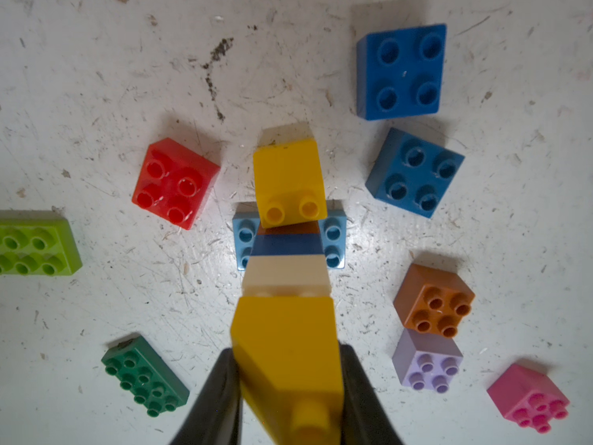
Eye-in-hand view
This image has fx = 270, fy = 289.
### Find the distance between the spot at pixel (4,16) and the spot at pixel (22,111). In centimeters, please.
approximately 3.9 cm

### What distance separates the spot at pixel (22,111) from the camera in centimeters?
approximately 13.0 cm

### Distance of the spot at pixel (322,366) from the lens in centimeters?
approximately 7.4 cm

